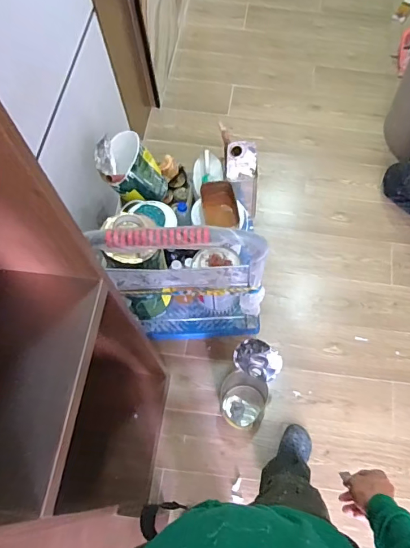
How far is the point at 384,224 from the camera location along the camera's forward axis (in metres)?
1.652

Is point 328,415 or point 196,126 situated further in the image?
point 196,126

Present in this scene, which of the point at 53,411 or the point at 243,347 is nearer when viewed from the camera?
the point at 53,411

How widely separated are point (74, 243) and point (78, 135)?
2.426 ft

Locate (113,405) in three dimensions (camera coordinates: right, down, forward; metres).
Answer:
(-0.271, 0.398, 1.254)

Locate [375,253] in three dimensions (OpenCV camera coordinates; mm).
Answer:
(679, -77, 1626)

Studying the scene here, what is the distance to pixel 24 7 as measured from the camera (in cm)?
110.3

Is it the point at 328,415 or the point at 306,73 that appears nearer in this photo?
the point at 328,415

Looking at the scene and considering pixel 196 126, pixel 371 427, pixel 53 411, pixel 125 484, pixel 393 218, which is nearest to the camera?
pixel 53 411

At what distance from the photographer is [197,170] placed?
4.749 feet

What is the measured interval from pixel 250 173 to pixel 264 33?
1.093 m

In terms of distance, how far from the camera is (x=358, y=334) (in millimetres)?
1506

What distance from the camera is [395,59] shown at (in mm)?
1999

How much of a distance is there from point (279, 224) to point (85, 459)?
107.3 centimetres

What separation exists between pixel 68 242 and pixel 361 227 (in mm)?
1291

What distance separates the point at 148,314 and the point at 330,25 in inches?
68.23

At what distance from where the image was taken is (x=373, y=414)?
1364 millimetres

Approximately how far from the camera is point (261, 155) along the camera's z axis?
6.247 feet

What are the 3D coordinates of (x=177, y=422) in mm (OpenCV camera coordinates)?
(-90, 505, 1388)

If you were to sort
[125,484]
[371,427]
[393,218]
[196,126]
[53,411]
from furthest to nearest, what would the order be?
[196,126] → [393,218] → [371,427] → [125,484] → [53,411]

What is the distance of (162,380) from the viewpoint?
4.369 feet

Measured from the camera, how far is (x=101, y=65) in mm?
1427

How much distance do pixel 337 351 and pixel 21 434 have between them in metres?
1.136
